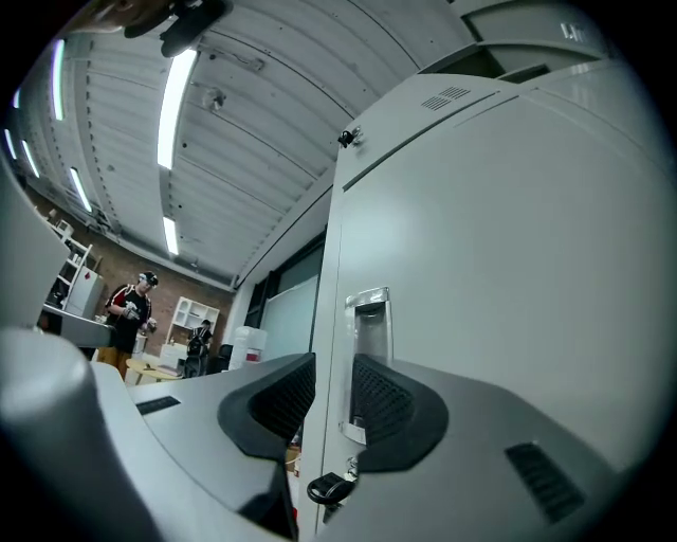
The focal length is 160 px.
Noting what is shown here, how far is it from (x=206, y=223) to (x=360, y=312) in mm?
3236

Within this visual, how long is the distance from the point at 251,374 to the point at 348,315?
0.081m

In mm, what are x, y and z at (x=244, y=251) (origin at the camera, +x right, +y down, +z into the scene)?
(-1815, -497, 2969)

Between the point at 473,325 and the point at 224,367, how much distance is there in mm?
2246

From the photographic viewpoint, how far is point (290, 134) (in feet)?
4.019

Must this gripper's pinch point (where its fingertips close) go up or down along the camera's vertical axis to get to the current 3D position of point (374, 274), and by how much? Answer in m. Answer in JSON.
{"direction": "up", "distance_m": 0.054}

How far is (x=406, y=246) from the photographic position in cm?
10.9

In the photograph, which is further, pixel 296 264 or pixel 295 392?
pixel 296 264

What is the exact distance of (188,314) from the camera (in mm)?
3007

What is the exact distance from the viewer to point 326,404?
0.339ft

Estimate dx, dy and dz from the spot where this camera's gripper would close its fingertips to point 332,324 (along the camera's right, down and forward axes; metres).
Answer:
(0.005, -0.011, 0.029)

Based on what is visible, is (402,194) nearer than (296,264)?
Yes

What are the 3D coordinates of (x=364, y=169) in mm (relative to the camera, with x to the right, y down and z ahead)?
(42, -149, 199)

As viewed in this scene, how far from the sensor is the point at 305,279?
212.1cm

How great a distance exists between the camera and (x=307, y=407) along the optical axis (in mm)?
89

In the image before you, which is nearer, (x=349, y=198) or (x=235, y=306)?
(x=349, y=198)

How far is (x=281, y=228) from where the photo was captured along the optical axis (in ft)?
7.072

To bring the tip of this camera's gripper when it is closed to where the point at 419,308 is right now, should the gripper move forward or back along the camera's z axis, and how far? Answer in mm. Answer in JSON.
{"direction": "back", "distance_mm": 20}

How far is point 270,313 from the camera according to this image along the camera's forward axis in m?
2.442

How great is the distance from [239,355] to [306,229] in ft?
5.153

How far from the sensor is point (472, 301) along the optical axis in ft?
0.214

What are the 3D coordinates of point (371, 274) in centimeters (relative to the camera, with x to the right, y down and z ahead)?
(3.0, -0.1, 13.0)

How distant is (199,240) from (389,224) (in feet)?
12.634

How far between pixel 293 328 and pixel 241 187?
1.870 metres

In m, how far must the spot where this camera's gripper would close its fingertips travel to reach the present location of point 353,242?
0.104

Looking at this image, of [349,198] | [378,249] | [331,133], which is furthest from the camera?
[331,133]

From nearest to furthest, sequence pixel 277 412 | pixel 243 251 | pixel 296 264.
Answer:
pixel 277 412, pixel 296 264, pixel 243 251
